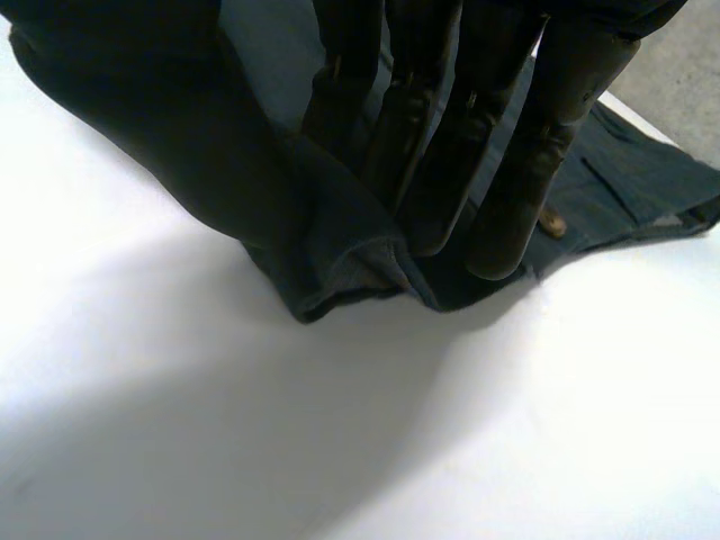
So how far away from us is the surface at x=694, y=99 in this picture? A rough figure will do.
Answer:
57 centimeters
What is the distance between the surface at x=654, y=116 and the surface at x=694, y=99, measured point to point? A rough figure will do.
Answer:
5 centimeters
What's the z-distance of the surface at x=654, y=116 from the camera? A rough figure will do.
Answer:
61 centimeters
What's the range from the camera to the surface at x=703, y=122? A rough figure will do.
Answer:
57 centimeters
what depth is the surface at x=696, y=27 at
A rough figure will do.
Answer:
56 centimeters
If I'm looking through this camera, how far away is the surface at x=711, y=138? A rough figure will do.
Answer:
56 centimeters
